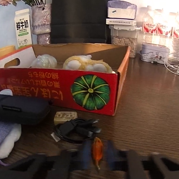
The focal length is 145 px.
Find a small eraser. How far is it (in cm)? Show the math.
Location: (65, 117)
Endpoints: (53, 119), (76, 112)
Apparent size = sqrt((76 - 53)**2 + (119 - 112)**2) = 24 px
Real size ~ 3.5 cm
Depth = focal length * real size / apparent size = 145 * 3.5 / 24 = 21.1 cm
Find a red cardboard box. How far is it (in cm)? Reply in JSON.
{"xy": [51, 93], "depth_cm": 22.8}
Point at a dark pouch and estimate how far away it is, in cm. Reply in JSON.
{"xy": [6, 108], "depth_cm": 16.3}
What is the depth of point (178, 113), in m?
0.235
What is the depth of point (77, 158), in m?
0.087
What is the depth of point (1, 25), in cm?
71.6
